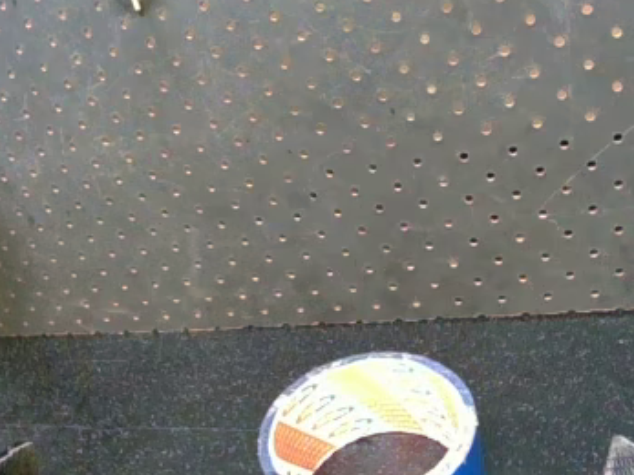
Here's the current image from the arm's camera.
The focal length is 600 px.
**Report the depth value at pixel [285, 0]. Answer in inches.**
12.7 in

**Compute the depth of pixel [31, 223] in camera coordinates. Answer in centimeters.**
43.0 cm

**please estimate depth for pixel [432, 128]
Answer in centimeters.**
32.8 cm

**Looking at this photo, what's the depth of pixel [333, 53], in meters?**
0.326 m

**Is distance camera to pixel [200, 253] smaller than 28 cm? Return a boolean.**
false

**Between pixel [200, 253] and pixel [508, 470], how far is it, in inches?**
9.2 in

